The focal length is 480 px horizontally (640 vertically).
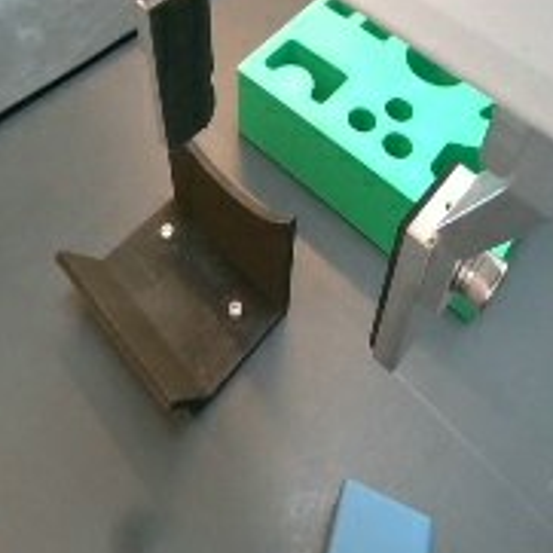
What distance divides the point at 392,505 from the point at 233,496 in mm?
92

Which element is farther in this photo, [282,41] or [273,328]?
[282,41]

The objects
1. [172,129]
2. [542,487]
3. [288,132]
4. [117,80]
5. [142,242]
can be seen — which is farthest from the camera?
[117,80]

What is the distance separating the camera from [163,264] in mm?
349

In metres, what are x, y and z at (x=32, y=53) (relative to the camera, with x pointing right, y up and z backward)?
(-0.224, 0.153, -0.432)

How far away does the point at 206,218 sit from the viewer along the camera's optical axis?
1.175 feet

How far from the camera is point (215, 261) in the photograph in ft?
1.16

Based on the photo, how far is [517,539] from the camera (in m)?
0.28

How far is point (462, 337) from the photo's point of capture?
34.0 centimetres

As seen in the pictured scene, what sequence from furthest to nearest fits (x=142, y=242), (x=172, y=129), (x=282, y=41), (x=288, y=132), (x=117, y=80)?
1. (x=117, y=80)
2. (x=282, y=41)
3. (x=288, y=132)
4. (x=142, y=242)
5. (x=172, y=129)

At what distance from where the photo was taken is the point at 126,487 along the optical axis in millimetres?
279

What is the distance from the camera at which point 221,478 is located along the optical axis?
0.28 meters

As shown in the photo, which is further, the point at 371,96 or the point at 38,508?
the point at 371,96

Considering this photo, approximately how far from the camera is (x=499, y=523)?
11.02 inches

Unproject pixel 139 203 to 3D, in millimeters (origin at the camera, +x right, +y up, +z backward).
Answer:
(-112, 45, -385)

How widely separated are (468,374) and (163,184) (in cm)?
25.9

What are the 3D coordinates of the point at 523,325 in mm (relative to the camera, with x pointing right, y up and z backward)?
(178, -27, -347)

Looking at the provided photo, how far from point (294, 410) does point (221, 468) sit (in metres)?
0.06

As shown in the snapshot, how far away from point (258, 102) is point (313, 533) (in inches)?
9.94

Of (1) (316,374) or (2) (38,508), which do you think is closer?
(2) (38,508)

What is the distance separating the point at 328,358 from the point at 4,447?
213mm

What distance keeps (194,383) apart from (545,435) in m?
0.23

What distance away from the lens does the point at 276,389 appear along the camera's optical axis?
1.031ft
